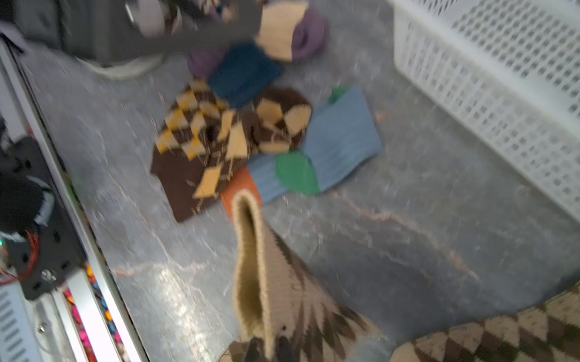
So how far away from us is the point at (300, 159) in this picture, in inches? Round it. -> 12 in, roughly.
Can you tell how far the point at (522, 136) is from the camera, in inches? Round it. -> 10 in, roughly.
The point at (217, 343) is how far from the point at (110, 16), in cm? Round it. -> I'd say 25 cm.
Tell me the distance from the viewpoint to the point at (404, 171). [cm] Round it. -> Close to 31 cm.
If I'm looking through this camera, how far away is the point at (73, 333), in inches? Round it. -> 10 in, roughly.
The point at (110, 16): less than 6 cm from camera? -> No.
